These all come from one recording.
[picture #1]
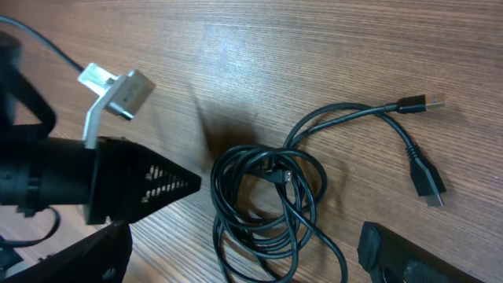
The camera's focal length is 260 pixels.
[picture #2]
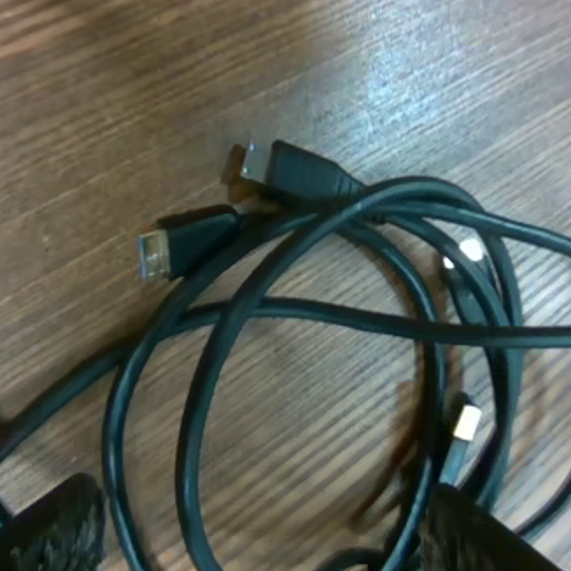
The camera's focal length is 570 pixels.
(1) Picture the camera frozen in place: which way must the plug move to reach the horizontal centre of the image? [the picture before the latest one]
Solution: Left
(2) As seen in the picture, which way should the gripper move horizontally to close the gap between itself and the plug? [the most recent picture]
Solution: Left
